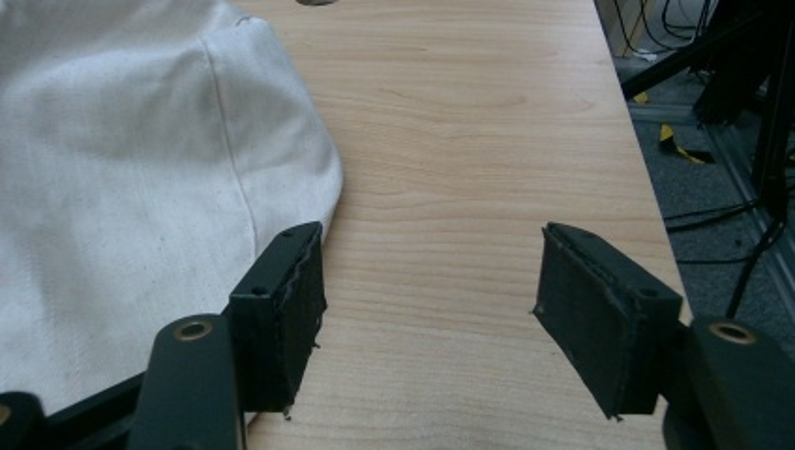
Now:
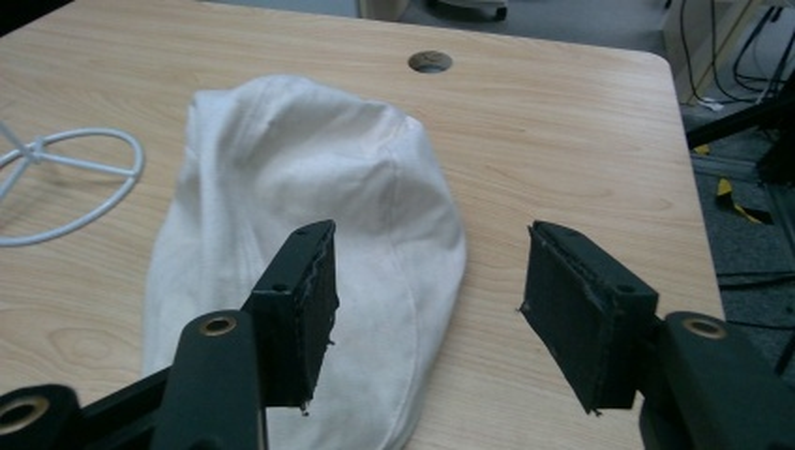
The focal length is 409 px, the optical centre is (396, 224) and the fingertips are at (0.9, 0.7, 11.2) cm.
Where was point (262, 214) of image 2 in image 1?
[17, 136]
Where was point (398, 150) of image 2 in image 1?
[220, 43]
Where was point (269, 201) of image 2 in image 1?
[26, 118]
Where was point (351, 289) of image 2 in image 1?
[162, 226]
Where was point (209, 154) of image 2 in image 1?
out of view
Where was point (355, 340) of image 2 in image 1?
[161, 289]
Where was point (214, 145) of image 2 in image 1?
out of view
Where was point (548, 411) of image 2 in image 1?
[449, 356]
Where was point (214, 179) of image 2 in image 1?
out of view
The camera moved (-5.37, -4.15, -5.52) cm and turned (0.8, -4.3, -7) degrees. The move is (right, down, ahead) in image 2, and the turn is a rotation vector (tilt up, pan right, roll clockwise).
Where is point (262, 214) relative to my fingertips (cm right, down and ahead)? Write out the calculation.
Same point in image 1: (17, 136)
Lens distortion: small
Corrected for the turn = (17, 136) rotated by (-0.8, 4.3, 7) degrees = (84, 106)
Disparity in x = 84 - 262 = -178 px
Pixels from centre = 84 - 396 = -312 px
Depth = (focal length × move right - pixels from centre × move ahead) / disparity = (409 × (-5.37) - (-312) × (-5.52)) / (-178) = (-2196.33 - 1722.24) / (-178) = -3918.57 / (-178) = 22.0 cm
Right of the camera = (x - centre x) × depth / focal length = (262 - 396) × 22.0 / 409 = -7.2 cm
Down from the camera = (y - centre y) × depth / focal length = (214 - 224) × 22.0 / 409 = -0.5 cm
From the fingertips = (right, down, depth) - fingertips = (-7.2, -0.5, 22.0) - (0.9, 0.7, 11.2) = (-8.1, -1.2, 10.8) cm
Would the fingertips close on that exact spot? no
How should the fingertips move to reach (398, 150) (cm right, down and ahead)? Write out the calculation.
Same point in image 1: (220, 43)
Lens distortion: small
Corrected for the turn = (220, 43) rotated by (-0.8, 4.3, 7) degrees = (278, 37)
Disparity in x = 278 - 398 = -120 px
Pixels from centre = 278 - 396 = -118 px
Depth = (focal length × move right - pixels from centre × move ahead) / disparity = (409 × (-5.37) - (-118) × (-5.52)) / (-120) = (-2196.33 - 651.36) / (-120) = -2847.69 / (-120) = 23.7 cm
Right of the camera = (x - centre x) × depth / focal length = (398 - 396) × 23.7 / 409 = 0.1 cm
Down from the camera = (y - centre y) × depth / focal length = (150 - 224) × 23.7 / 409 = -4.3 cm
From the fingertips = (right, down, depth) - fingertips = (0.1, -4.3, 23.7) - (0.9, 0.7, 11.2) = (-0.8, -5.0, 12.5) cm
Would the fingertips close on that exact spot? no
